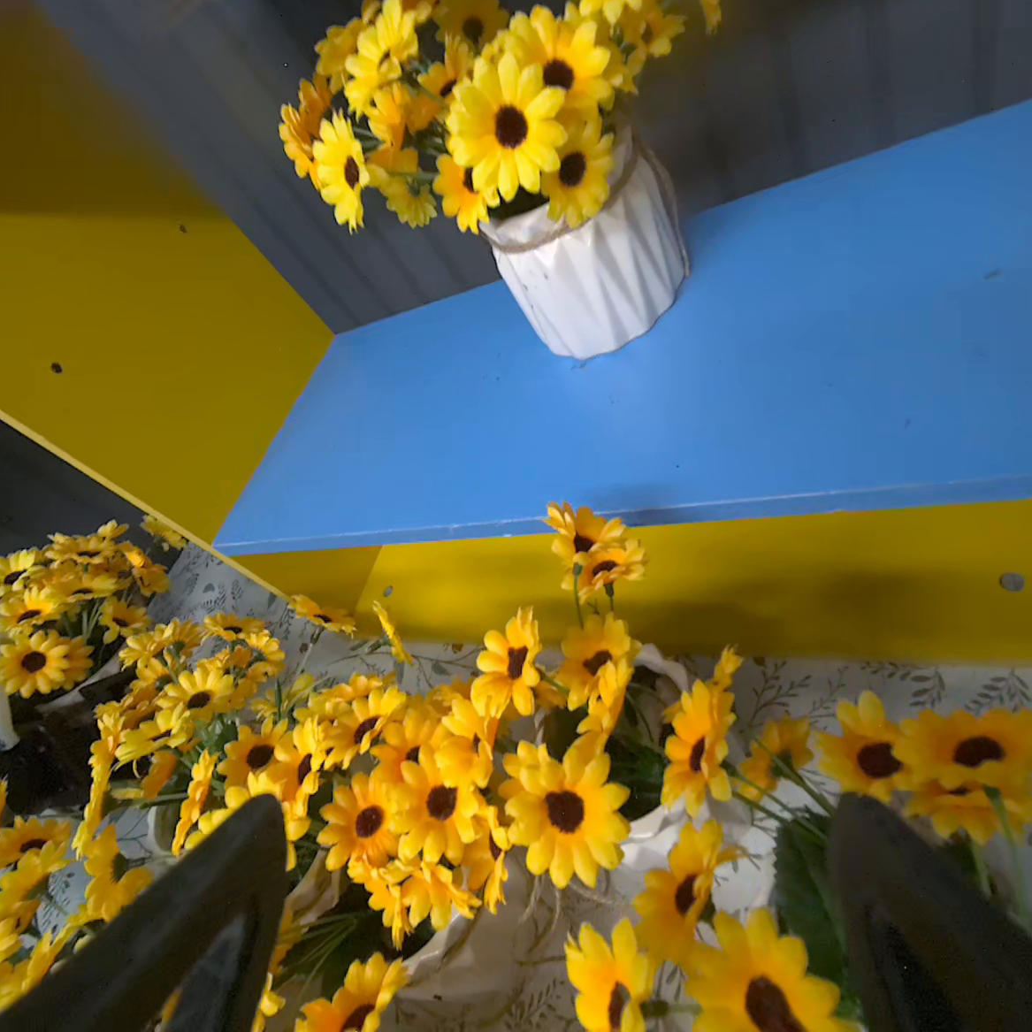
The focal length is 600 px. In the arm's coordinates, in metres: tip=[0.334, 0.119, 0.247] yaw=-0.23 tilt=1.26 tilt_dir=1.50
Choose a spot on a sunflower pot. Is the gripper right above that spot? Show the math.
Sunflower pot: pixel (596, 278)
Going straight down, the gripper lands at: (716, 927)
Offset right in the picture ≈ -0.008 m
Offset up in the picture ≈ 0.240 m
Picture right, in the arm's axes = (cos(yaw), sin(yaw)) = (cos(-0.23), sin(-0.23)) = (0.974, -0.228)
Picture up, in the arm's axes = (-sin(yaw), cos(yaw)) = (0.228, 0.974)
Move = offset right · picture right + offset up · picture up = -0.008 · (0.974, -0.228) + 0.240 · (0.228, 0.974) = (0.047, 0.236) m
New position = tip + move = (0.334, 0.119) + (0.047, 0.236) = (0.381, 0.355) m
Distance to move = √(0.047² + 0.236²) = 0.241 m
Lined up (within 0.02 m)? 0.241 ≥ 0.02, so no
